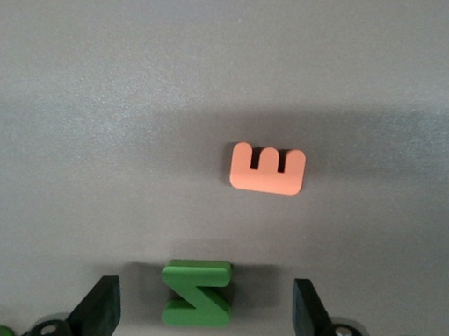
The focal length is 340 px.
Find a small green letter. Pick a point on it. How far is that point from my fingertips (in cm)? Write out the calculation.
Where the fingertips would meet: pixel (206, 298), depth ≈ 16.4 cm
Small green letter: pixel (202, 308), depth ≈ 15.7 cm
Ahead = object depth - fingertip depth = 15.7 - 16.4 = -0.7 cm
Right of the fingertips ≈ -0.1 cm
Down from the fingertips ≈ 0.2 cm
Distance = sqrt(ahead^2 + right^2 + down^2) = sqrt((-0.7)^2 + (-0.1)^2 + 0.2^2) = 0.7 cm
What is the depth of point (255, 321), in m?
0.17
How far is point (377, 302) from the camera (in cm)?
16.2
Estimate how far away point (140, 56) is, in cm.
15.0
